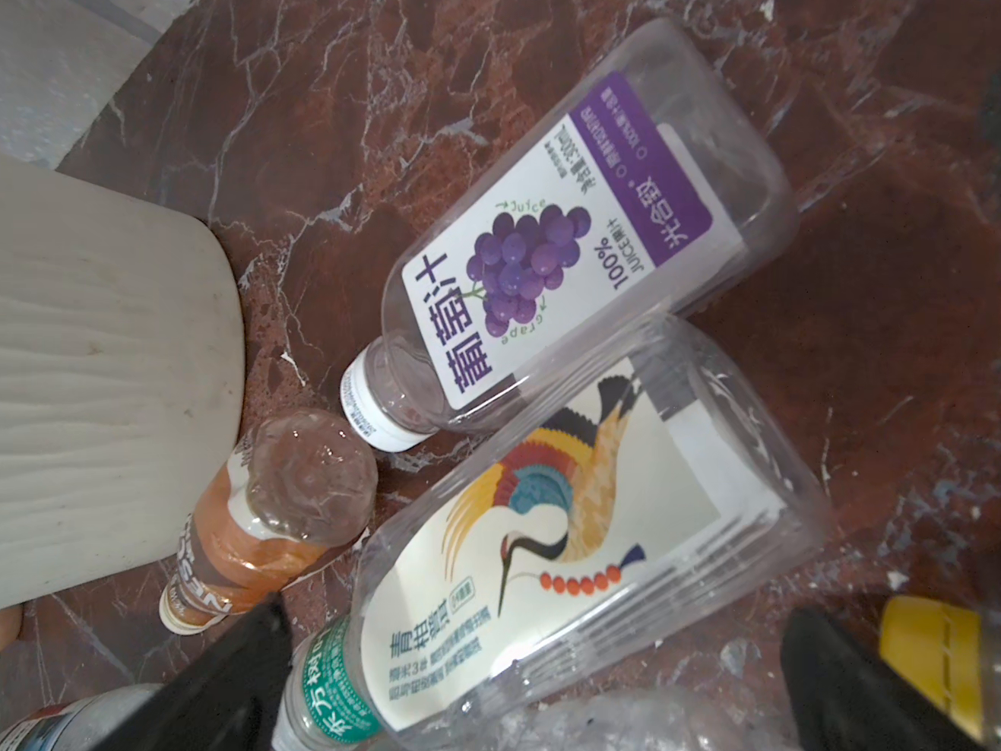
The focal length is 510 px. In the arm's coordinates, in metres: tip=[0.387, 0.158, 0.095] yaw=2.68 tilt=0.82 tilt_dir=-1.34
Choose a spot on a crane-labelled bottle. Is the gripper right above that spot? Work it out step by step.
Crane-labelled bottle: at (569, 546)
Where the gripper would land: (578, 592)
Gap right in the picture ≈ -0.002 m
Gap up in the picture ≈ 0.009 m
Picture right, in the arm's axes = (cos(yaw), sin(yaw)) = (cos(2.68), sin(2.68)) = (-0.895, 0.445)
Picture up, in the arm's axes = (-sin(yaw), cos(yaw)) = (-0.445, -0.895)
Move = gap right × picture right + gap up × picture up = -0.002 × (-0.895, 0.445) + 0.009 × (-0.445, -0.895) = (-0.002, -0.009) m
New position = tip + move = (0.387, 0.158) + (-0.002, -0.009) = (0.385, 0.149) m
Distance to move = √((-0.002)² + (-0.009)²) = 0.009 m
Lined up (within 0.02 m)? 0.009 < 0.02, so yes
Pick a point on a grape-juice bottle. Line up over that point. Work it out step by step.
Grape-juice bottle: at (577, 245)
Where the gripper would land: (578, 592)
Gap right in the picture ≈ -0.011 m
Gap up in the picture ≈ 0.080 m
Picture right, in the arm's axes = (cos(yaw), sin(yaw)) = (cos(2.68), sin(2.68)) = (-0.895, 0.445)
Picture up, in the arm's axes = (-sin(yaw), cos(yaw)) = (-0.445, -0.895)
Move = gap right × picture right + gap up × picture up = -0.011 × (-0.895, 0.445) + 0.080 × (-0.445, -0.895) = (-0.026, -0.076) m
New position = tip + move = (0.387, 0.158) + (-0.026, -0.076) = (0.361, 0.082) m
Distance to move = √((-0.026)² + (-0.076)²) = 0.080 m
Already lined up (within 0.02 m)? 0.080 ≥ 0.02, so no
